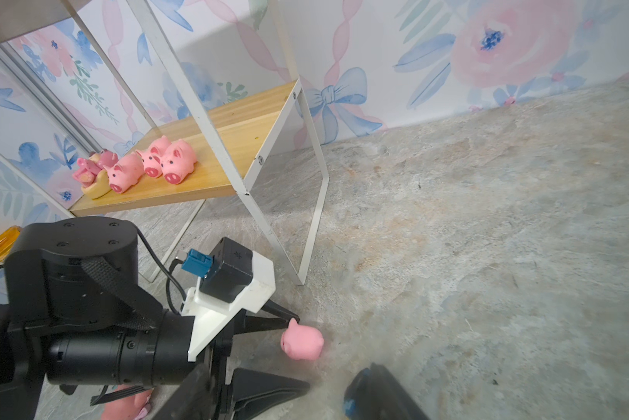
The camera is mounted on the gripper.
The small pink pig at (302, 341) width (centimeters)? 4.1 centimeters.
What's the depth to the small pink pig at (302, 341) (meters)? 0.254 meters.
